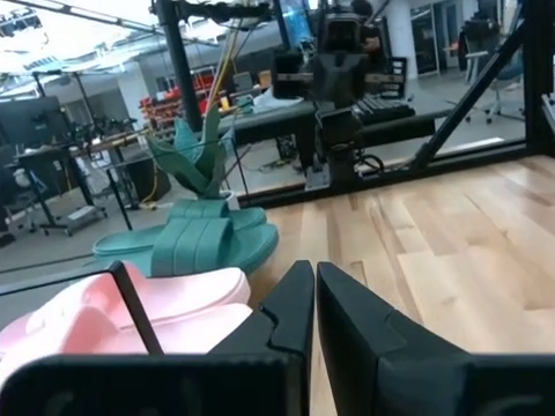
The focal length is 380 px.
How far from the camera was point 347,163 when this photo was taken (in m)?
0.727

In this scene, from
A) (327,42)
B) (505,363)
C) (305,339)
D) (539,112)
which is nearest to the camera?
(505,363)

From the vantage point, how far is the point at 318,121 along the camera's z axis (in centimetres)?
70.8

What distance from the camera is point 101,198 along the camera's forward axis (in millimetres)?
3763

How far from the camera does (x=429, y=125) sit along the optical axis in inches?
36.19

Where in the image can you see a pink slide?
[127, 318]

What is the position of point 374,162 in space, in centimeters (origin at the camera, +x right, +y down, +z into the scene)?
(19.6, -9.3, 76.1)

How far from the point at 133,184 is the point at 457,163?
11.462ft

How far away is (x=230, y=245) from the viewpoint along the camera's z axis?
467 mm

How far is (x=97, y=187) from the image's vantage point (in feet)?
12.190

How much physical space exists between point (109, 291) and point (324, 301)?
319mm

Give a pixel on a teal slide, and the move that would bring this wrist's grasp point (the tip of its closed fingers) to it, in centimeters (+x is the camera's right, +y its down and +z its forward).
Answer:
(190, 236), offset (-11.6, 1.4, 34.6)

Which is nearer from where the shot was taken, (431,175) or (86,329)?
(86,329)

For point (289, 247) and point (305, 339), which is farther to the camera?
point (289, 247)

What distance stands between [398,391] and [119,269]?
161mm

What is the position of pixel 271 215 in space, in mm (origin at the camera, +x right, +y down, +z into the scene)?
(-12, 14, 696)

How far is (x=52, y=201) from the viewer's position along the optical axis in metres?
3.776

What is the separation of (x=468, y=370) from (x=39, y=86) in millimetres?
5056

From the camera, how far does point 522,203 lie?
0.518 metres
